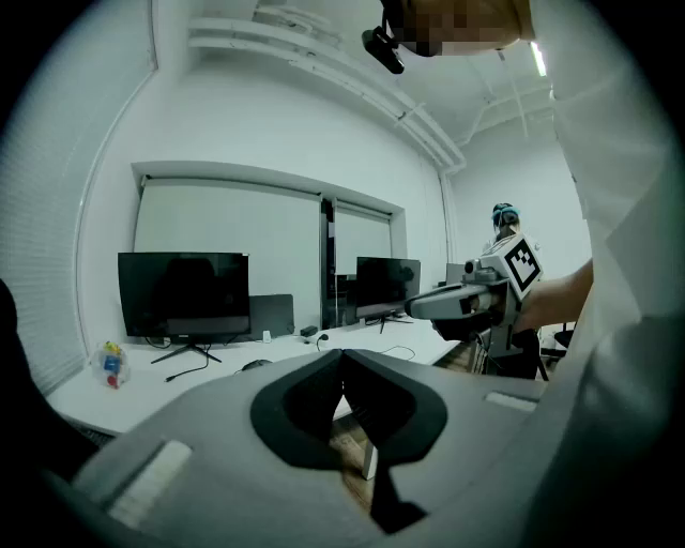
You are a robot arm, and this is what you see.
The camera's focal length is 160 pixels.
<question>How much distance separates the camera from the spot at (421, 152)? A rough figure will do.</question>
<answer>It's 2.03 meters away.</answer>
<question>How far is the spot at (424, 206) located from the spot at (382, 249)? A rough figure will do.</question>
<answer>I'd say 0.92 meters.</answer>
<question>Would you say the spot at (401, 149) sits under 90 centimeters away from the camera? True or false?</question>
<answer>False.</answer>
